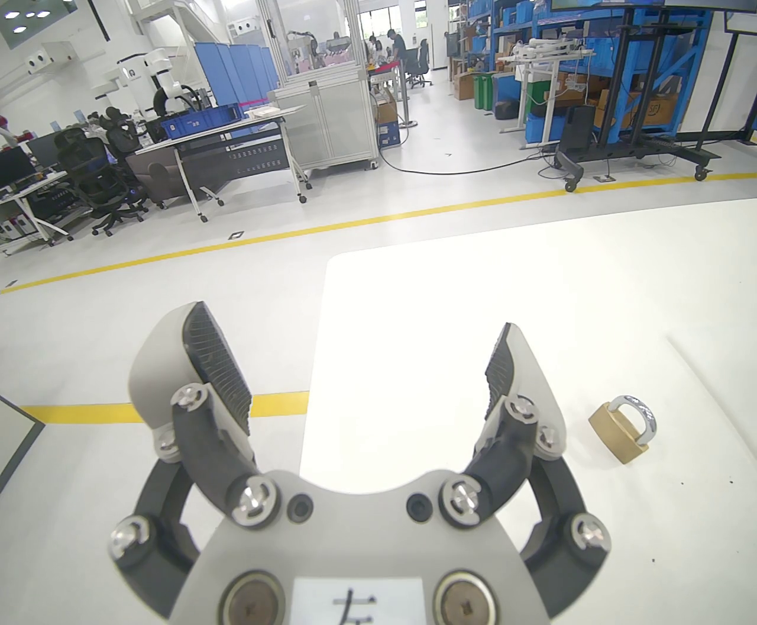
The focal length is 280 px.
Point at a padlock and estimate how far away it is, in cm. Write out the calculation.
Location: (620, 435)
Endpoints: (609, 402), (644, 451)
Size in pixels = sqrt((644 - 609)^2 + (451 - 402)^2) = 60 px
Real size ≈ 4.5 cm
Distance from the camera = focal length * real size / size in pixels = 280 * 4.5 / 60 = 21.0 cm
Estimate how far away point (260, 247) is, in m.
2.166
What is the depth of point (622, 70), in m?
1.707
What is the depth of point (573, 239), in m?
0.448
